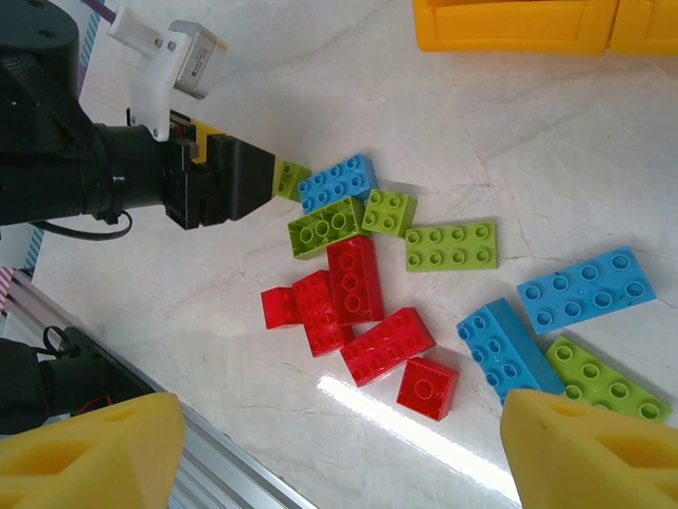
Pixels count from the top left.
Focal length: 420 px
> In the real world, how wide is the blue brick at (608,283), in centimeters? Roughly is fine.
3 centimeters
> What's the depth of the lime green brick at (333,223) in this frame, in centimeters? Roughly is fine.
33 centimeters
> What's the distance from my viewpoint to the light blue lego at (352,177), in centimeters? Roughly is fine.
33 centimeters
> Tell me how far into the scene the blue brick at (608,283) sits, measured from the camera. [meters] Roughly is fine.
0.23 meters
